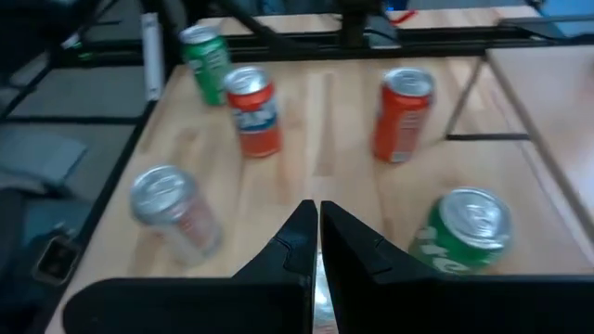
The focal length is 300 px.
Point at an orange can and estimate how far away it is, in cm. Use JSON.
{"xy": [406, 88], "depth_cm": 34.4}
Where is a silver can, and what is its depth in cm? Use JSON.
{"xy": [168, 202], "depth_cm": 27.6}
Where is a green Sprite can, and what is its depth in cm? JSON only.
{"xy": [460, 242], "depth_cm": 23.2}
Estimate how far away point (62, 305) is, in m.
0.339
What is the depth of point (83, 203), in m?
0.425
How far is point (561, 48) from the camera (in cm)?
33.0
